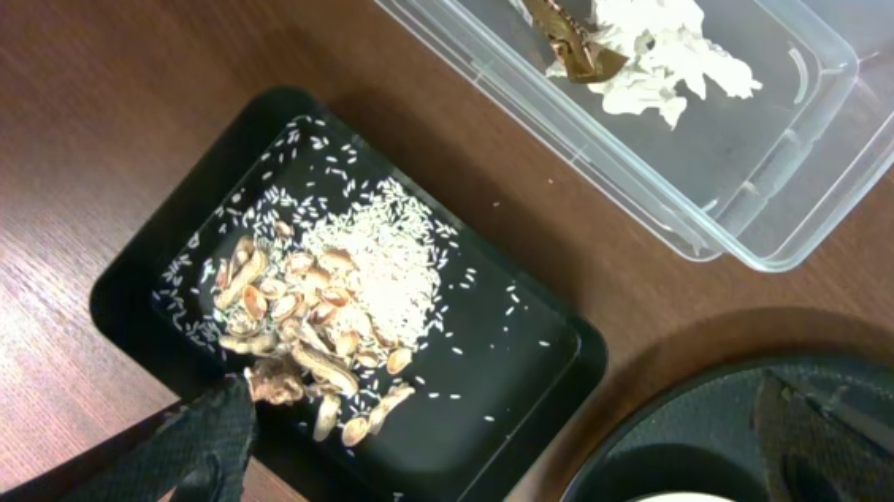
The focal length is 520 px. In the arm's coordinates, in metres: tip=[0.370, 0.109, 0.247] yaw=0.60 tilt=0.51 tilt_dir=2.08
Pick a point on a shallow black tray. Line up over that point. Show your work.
Shallow black tray: pixel (446, 455)
Spot straight below the gripper: (489, 290)
Gap right in the picture: about -0.028 m
Gap up in the picture: about -0.110 m
Picture right, in the arm's axes = (cos(yaw), sin(yaw)) = (cos(0.60), sin(0.60)) = (0.825, 0.565)
Picture up, in the arm's axes = (-sin(yaw), cos(yaw)) = (-0.565, 0.825)
Move = gap right * picture right + gap up * picture up = -0.028 * (0.825, 0.565) + (-0.110) * (-0.565, 0.825) = (0.039, -0.107) m
Target = tip + move = (0.370, 0.109) + (0.039, -0.107) = (0.409, 0.002) m
Distance to move = sqrt(0.039^2 + (-0.107)^2) = 0.114 m
Lined up before the move (within 0.02 m)? 0.114 >= 0.02, so no
